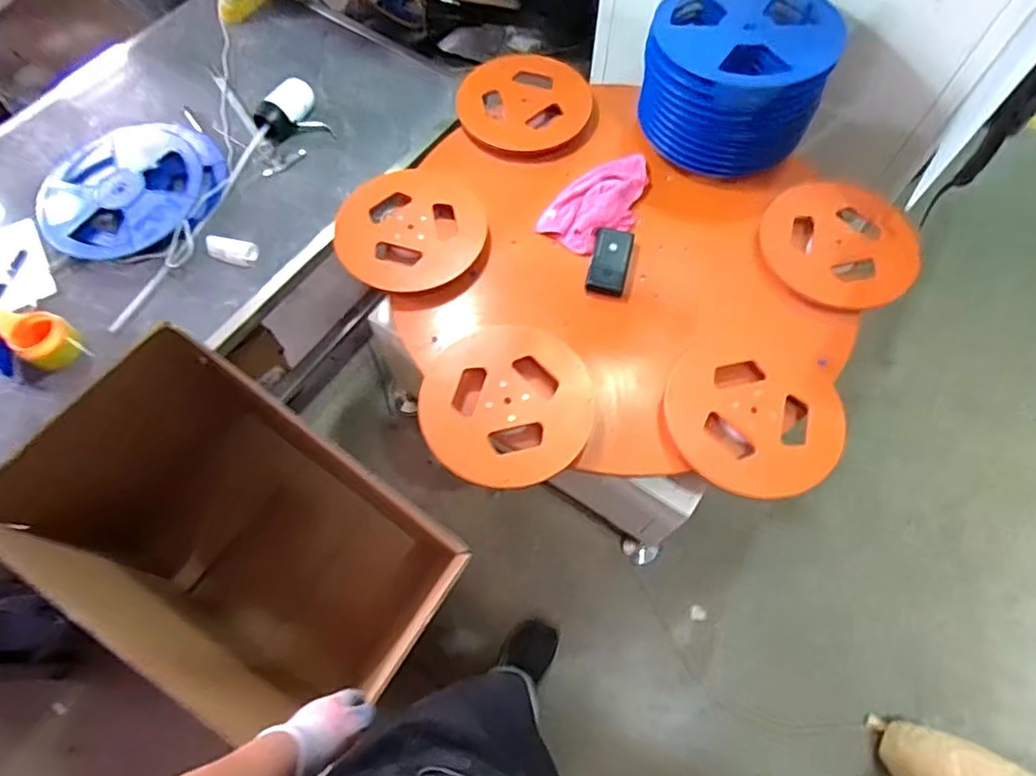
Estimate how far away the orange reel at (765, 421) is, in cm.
94.3
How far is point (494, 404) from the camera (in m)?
0.942
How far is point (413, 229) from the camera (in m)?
1.083
